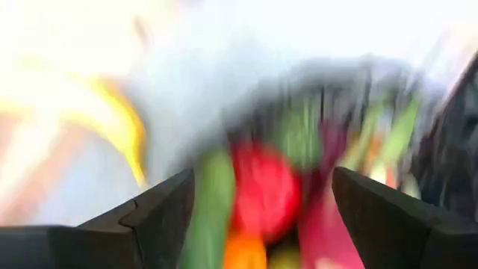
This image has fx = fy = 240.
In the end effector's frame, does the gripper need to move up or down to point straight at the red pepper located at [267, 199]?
down
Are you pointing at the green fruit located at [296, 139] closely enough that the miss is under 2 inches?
yep
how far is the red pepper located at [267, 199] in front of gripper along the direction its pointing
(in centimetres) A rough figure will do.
7 centimetres
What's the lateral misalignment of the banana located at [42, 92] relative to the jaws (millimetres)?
left by 190 millimetres
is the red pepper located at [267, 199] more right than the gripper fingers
yep
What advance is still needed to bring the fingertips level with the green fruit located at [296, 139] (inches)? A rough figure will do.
3 inches
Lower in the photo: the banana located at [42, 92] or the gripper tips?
the gripper tips
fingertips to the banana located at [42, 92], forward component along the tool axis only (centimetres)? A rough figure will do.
12 centimetres
